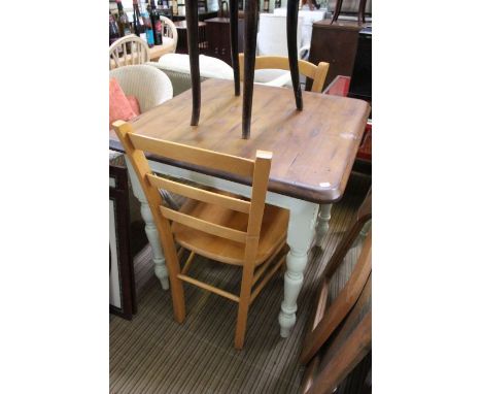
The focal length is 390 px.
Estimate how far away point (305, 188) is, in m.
1.189
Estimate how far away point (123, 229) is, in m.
1.668
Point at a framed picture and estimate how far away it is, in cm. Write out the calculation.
Location: (119, 245)
Edge pixels: (117, 167), (126, 318)
Span in pixels = sqrt((126 - 117)**2 + (318 - 167)**2) = 151 px
Real span ~ 65.9 cm
Depth = focal length * real span / span in pixels = 390 * 65.9 / 151 = 170.2 cm
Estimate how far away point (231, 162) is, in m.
1.141
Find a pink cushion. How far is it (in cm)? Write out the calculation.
Location: (118, 104)
Edge pixels: (111, 78), (124, 120)
Span in pixels = sqrt((124 - 111)**2 + (120 - 78)**2) = 44 px
Real span ~ 25.1 cm
Depth = focal length * real span / span in pixels = 390 * 25.1 / 44 = 222.5 cm
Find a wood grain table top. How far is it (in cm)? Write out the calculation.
Location: (273, 129)
Edge pixels: (110, 131), (357, 148)
Span in pixels = sqrt((357 - 110)**2 + (148 - 131)**2) = 248 px
Real span ~ 93.9 cm
Depth = focal length * real span / span in pixels = 390 * 93.9 / 248 = 147.7 cm
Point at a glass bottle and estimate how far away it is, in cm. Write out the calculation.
Location: (113, 30)
Edge pixels: (109, 11), (113, 41)
Span in pixels = sqrt((113 - 109)**2 + (41 - 11)**2) = 30 px
Real span ~ 27.2 cm
Depth = focal length * real span / span in pixels = 390 * 27.2 / 30 = 353.6 cm
